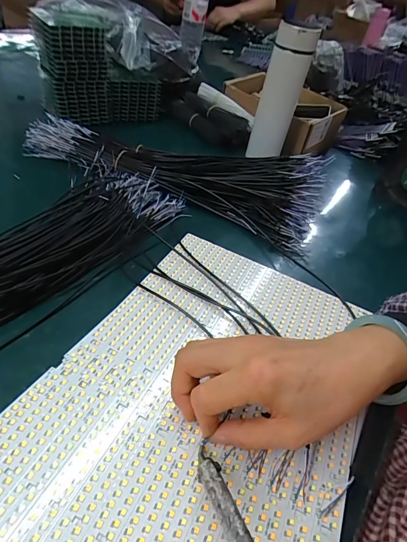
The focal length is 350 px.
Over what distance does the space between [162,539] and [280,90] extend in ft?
2.182

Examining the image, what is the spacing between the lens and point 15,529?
20.1 cm

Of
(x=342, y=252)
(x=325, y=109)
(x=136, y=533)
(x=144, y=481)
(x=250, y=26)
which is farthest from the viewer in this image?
(x=250, y=26)

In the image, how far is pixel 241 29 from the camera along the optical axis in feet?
6.017

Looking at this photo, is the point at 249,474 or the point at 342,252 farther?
the point at 342,252

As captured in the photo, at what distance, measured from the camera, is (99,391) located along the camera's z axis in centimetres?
27.0

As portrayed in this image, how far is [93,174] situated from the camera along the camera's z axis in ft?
1.766

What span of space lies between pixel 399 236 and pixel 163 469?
0.610m

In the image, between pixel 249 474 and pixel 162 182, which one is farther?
pixel 162 182

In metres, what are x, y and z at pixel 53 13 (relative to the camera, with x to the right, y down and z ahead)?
(-0.266, -0.458, 0.613)

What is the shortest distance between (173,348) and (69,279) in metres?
0.148

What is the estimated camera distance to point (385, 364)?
23.6cm

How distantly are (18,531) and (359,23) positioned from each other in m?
2.592

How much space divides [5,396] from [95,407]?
0.266 feet

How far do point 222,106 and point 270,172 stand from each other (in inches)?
11.91

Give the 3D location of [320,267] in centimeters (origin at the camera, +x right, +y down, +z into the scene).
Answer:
(16.2, -0.5, 47.7)

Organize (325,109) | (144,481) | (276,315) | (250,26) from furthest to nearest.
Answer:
(250,26)
(325,109)
(276,315)
(144,481)

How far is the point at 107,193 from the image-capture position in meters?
0.452

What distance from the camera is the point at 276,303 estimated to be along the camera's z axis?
14.68 inches

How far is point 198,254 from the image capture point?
0.410 meters

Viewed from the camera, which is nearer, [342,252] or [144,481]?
[144,481]

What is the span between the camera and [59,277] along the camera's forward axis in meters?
0.367

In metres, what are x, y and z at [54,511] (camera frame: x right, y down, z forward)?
(-0.091, 0.147, 0.211)
